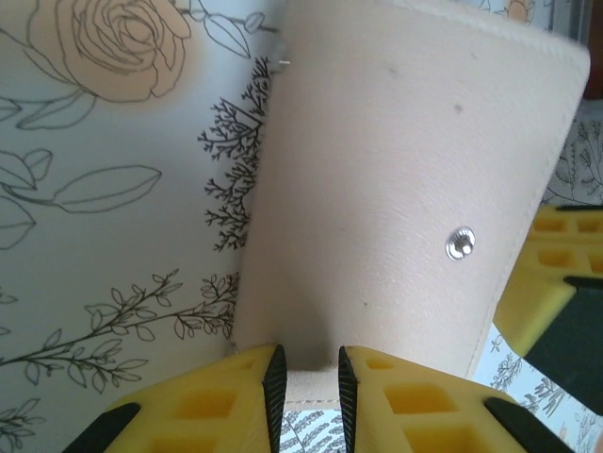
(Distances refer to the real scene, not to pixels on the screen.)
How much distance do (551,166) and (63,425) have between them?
0.434ft

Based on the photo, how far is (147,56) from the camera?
0.075 metres

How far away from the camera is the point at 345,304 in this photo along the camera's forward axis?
9.1 centimetres

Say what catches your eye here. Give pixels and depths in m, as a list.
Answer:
- metal snap stud [460, 243]: 0.095 m

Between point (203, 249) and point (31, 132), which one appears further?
point (203, 249)

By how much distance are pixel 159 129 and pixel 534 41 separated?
0.282 feet

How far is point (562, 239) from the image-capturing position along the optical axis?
0.125 meters

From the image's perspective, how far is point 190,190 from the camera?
3.33 inches

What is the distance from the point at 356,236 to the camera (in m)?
0.087

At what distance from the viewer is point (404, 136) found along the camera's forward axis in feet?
0.270

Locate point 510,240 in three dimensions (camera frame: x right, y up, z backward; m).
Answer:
(0.056, -0.004, -0.100)

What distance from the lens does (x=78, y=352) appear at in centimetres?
7.8

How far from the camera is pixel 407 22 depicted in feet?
0.249

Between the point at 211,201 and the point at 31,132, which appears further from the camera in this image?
the point at 211,201

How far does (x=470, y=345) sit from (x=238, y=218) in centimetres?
7.8

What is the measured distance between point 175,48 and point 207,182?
0.029 meters

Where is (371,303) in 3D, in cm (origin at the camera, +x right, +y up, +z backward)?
(1.7, -1.9, -9.2)
